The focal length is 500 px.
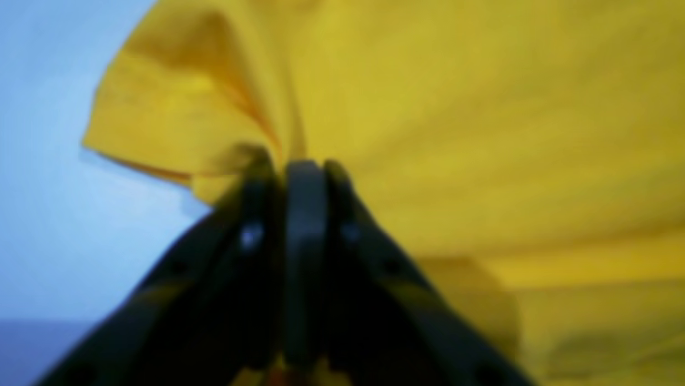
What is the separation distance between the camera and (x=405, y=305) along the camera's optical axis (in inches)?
2.91

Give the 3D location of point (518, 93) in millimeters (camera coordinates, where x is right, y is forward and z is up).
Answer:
(44, 132, 25)

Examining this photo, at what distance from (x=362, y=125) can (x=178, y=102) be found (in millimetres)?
48

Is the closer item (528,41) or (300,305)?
(300,305)

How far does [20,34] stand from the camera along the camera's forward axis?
12.0 centimetres

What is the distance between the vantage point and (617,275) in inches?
5.00

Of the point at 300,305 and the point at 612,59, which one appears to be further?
the point at 612,59

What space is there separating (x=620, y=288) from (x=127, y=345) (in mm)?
115

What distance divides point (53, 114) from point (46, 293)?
0.046 m

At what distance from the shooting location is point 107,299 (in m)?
0.119

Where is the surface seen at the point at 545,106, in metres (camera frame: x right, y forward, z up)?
(0.050, 0.132, 0.022)

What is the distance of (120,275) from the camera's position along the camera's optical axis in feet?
0.394

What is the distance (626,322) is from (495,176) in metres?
0.047

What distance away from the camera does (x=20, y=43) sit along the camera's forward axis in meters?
0.120

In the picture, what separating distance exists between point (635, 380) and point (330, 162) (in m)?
0.090

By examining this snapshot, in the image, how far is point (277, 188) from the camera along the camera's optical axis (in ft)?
0.355

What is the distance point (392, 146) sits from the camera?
124 mm

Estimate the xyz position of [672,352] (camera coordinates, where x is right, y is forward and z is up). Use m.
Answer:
(0.079, 0.126, -0.039)

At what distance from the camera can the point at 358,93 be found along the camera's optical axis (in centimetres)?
12.6

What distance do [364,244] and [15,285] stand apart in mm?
92
